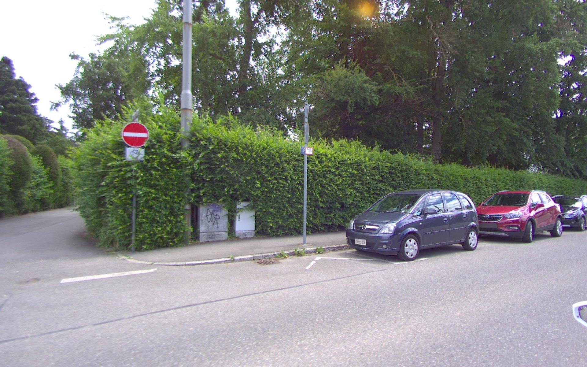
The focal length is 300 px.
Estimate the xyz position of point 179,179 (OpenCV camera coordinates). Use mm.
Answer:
(-3078, -167, 7981)

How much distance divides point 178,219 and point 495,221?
383 inches

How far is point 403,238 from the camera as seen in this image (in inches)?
266

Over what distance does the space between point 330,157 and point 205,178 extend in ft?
14.1

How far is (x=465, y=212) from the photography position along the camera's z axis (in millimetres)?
8060

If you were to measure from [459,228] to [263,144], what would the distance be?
5.85m

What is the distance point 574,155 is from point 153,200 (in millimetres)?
30537

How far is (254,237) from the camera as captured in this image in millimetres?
8785

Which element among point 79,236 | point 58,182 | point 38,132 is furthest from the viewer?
point 38,132

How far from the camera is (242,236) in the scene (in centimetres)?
875

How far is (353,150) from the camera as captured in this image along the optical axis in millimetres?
11127

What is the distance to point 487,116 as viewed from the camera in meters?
17.3

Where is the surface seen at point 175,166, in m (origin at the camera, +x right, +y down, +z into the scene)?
(-3.19, -0.49, 7.98)

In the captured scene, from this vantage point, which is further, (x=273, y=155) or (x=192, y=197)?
(x=273, y=155)

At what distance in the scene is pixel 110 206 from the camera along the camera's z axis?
289 inches

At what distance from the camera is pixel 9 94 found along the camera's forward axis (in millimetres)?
31096

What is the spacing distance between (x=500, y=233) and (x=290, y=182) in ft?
26.0

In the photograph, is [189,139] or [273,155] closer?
[189,139]

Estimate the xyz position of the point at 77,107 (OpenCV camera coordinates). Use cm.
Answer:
(-3229, -1110, 4446)

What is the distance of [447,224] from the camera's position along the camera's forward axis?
760 centimetres

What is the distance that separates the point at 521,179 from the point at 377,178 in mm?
12131

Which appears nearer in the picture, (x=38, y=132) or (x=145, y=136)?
(x=145, y=136)

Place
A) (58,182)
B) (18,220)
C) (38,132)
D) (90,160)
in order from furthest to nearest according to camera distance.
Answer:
(38,132), (58,182), (18,220), (90,160)
